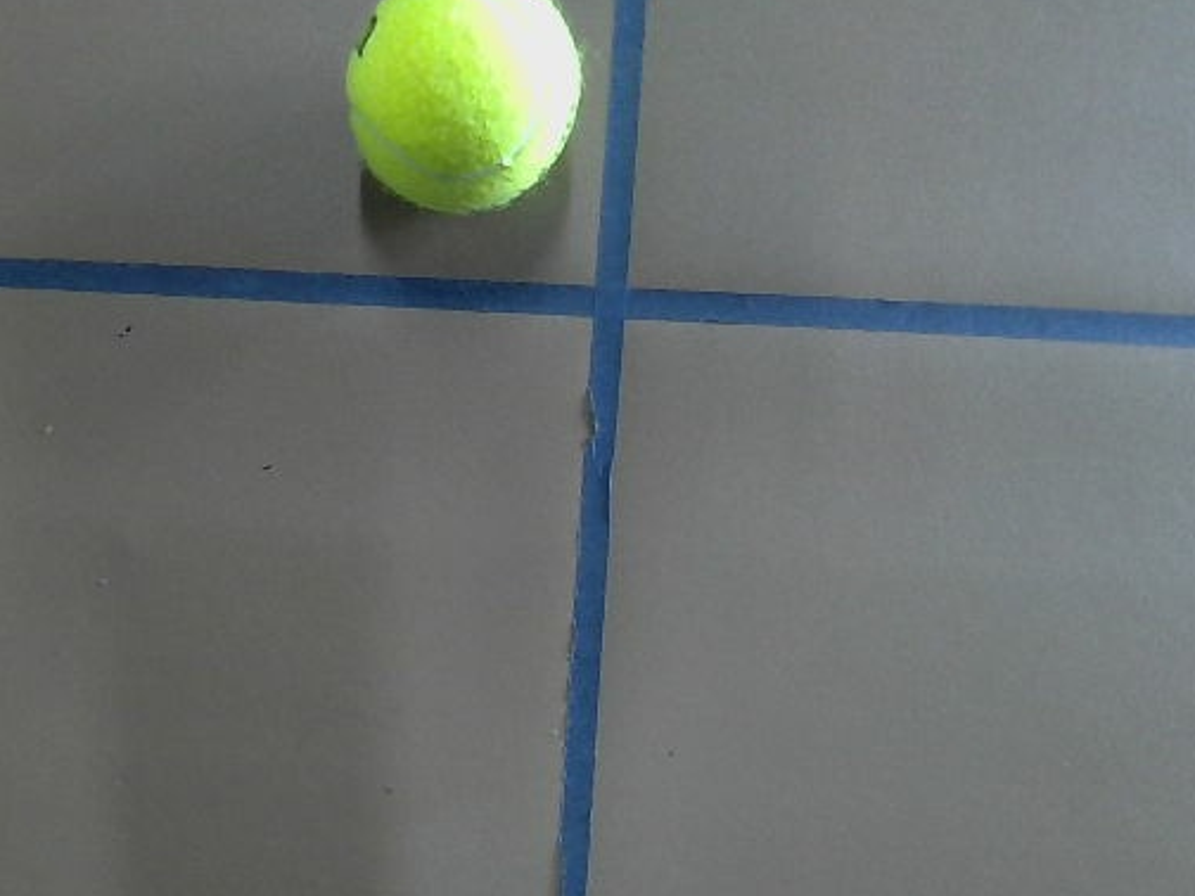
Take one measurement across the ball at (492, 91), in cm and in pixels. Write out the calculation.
Actual span ≈ 6.5 cm
Endpoints: (347, 91), (579, 91)
Apparent span = 579 - 347 = 232 px
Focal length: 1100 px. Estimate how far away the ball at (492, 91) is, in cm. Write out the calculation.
Distance = focal length * actual span / apparent span = 1100 * 6.5 / 232 = 30.8 cm
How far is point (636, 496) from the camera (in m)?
0.357
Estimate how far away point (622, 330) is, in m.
0.355
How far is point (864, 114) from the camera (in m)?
0.348
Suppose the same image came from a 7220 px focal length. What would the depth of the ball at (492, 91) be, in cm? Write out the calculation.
Distance = focal length * actual span / apparent span = 7220 * 6.5 / 232 = 202.3 cm
